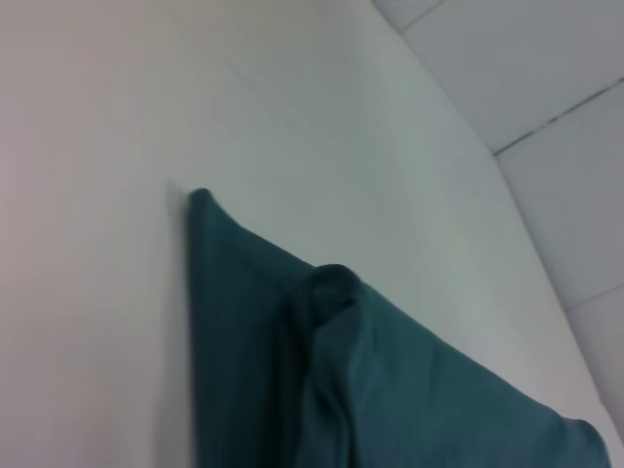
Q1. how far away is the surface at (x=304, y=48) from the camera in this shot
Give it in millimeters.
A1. ~582 millimeters

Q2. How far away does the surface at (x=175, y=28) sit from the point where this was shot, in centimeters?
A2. ~37.9 centimeters

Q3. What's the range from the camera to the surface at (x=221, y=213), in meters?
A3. ~0.305 meters

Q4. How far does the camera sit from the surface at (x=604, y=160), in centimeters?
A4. ~114.3 centimeters

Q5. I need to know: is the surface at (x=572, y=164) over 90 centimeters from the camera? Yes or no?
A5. yes

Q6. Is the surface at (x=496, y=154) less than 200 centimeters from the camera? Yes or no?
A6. yes

